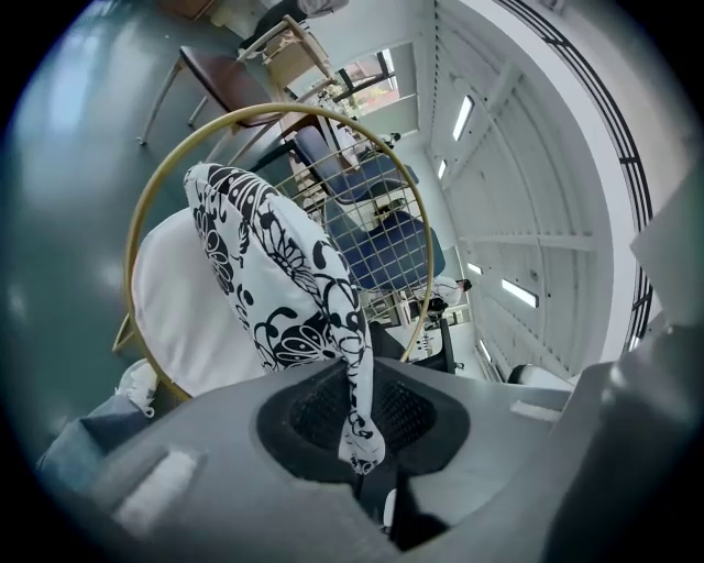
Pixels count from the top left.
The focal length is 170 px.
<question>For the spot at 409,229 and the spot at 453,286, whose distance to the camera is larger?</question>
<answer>The spot at 453,286</answer>
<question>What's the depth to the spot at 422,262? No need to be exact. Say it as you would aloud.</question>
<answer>Seven hundred eighty-five millimetres</answer>
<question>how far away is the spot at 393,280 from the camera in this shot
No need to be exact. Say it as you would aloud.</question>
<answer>Eight hundred three millimetres</answer>
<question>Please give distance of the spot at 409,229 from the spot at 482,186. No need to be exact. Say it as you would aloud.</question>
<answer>Three thousand four hundred sixty-three millimetres</answer>
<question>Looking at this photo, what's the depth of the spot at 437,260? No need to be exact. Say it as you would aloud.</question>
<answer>Seven hundred eighty-three millimetres</answer>
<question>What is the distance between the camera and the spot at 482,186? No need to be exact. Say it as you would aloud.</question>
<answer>Two thousand seven hundred six millimetres</answer>
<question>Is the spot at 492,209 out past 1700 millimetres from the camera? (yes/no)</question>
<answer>Yes</answer>
